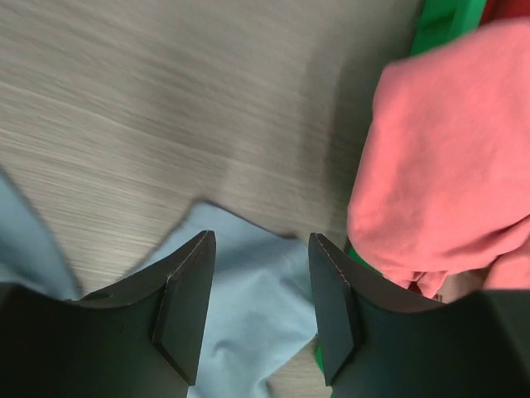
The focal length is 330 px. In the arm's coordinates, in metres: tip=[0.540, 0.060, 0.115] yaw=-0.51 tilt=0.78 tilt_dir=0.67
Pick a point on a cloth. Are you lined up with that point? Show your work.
Cloth: at (439, 209)
Going straight down, the gripper lands at: (216, 203)
Gap right in the picture ≈ 0.104 m
Gap up in the picture ≈ 0.008 m
Picture right, in the arm's axes = (cos(yaw), sin(yaw)) = (cos(-0.51), sin(-0.51)) = (0.873, -0.488)
Picture up, in the arm's axes = (-sin(yaw), cos(yaw)) = (0.488, 0.873)
Move = gap right · picture right + gap up · picture up = 0.104 · (0.873, -0.488) + 0.008 · (0.488, 0.873) = (0.095, -0.044) m
New position = tip + move = (0.540, 0.060) + (0.095, -0.044) = (0.635, 0.016) m
Length of the move = √(0.095² + (-0.044)²) = 0.105 m
Lined up (within 0.02 m)? 0.105 ≥ 0.02, so no
